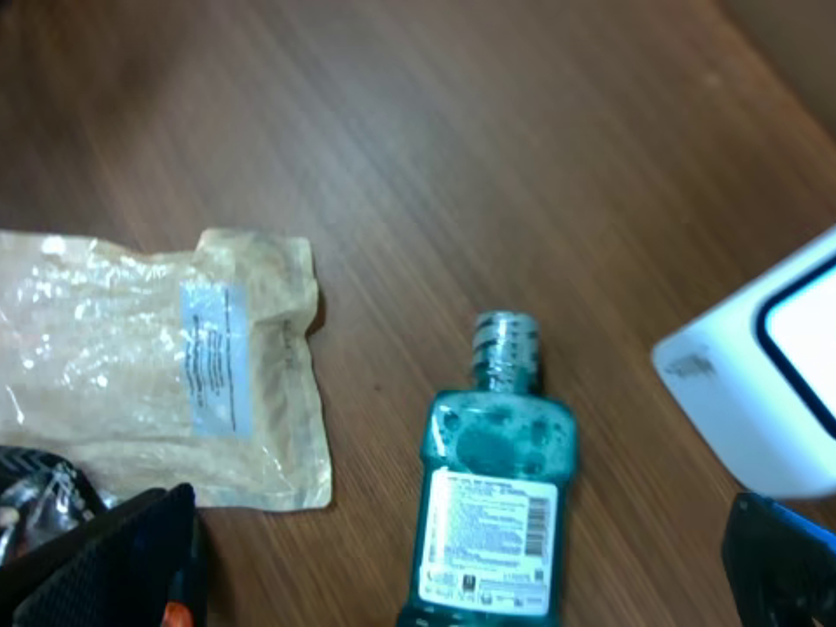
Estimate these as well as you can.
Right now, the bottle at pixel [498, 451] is 16.3 cm from the gripper tips.
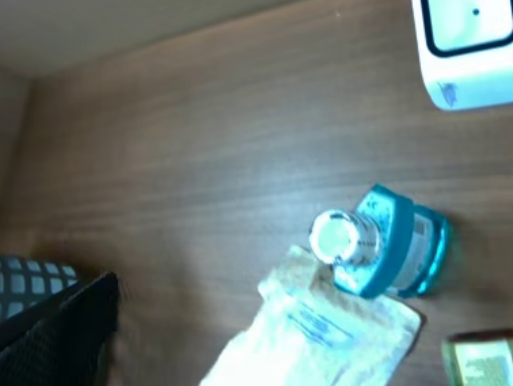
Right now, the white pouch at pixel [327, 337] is 31.3 cm from the gripper tips.
